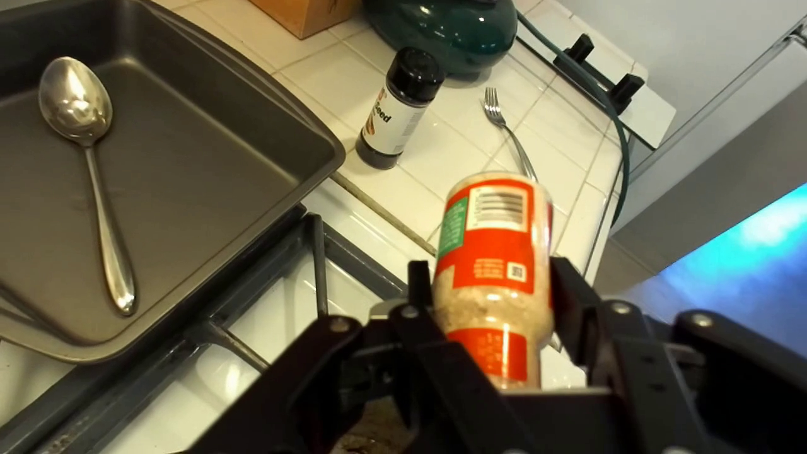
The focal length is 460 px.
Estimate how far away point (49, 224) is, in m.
0.278
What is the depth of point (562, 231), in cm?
50.7
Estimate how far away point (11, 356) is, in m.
0.271
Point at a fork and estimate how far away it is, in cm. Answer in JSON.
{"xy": [492, 98], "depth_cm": 59.3}
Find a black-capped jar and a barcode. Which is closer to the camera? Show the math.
Black-capped jar: pixel (416, 76), depth ≈ 36.8 cm
Barcode: pixel (497, 210), depth ≈ 16.4 cm
Comparison: 16.4 < 36.8
Closer to the camera: barcode
